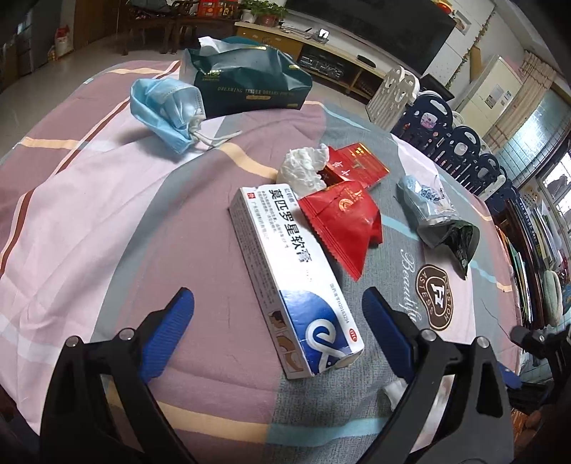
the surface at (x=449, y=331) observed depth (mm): 168
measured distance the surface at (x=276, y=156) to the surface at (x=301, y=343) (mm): 171
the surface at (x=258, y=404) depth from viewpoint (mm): 101
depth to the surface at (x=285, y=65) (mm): 222
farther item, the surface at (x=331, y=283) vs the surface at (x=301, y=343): surface at (x=331, y=283)
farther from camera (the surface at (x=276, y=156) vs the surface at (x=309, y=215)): surface at (x=276, y=156)
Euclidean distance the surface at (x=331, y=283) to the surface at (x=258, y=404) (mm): 92
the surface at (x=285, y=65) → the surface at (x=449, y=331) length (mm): 374
